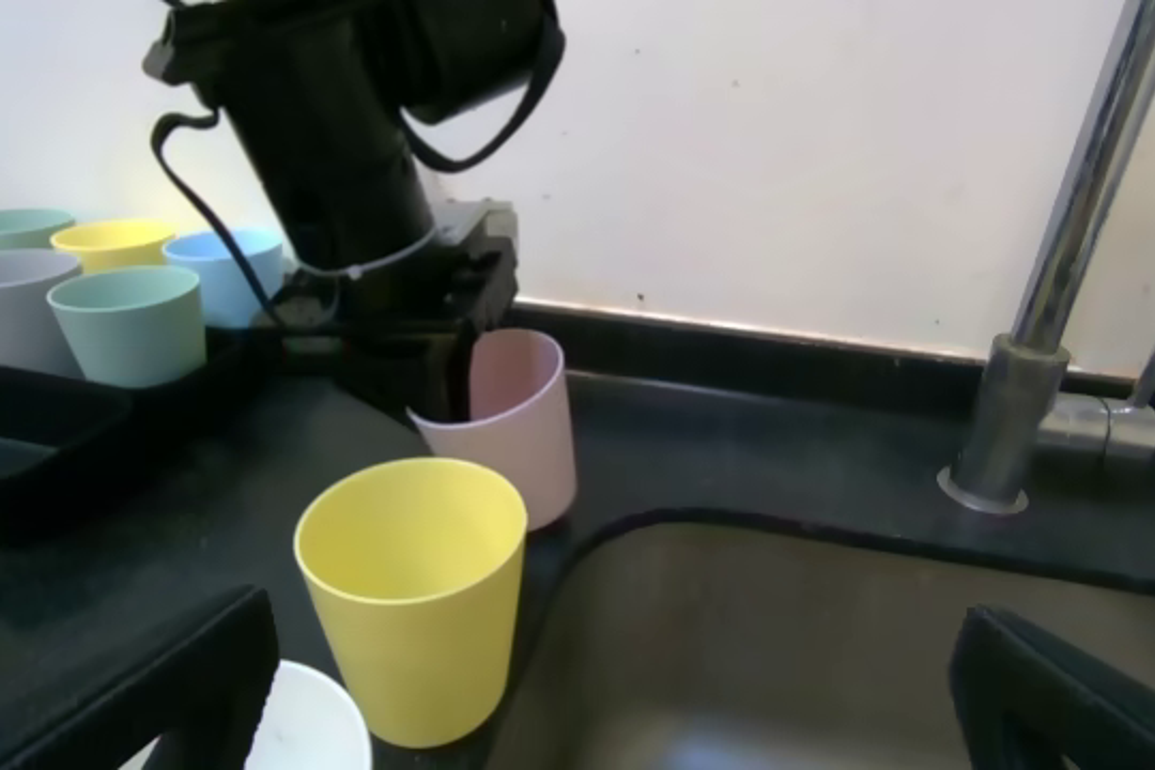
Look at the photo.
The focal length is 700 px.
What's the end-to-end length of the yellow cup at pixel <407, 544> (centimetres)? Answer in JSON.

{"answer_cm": 9.8}

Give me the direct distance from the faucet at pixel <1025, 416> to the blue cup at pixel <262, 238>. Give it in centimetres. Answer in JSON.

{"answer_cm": 50.6}

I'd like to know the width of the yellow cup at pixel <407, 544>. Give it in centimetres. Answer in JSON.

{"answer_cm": 6.6}

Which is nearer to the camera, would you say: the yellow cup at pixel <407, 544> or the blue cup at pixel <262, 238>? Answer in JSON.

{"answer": "yellow cup"}

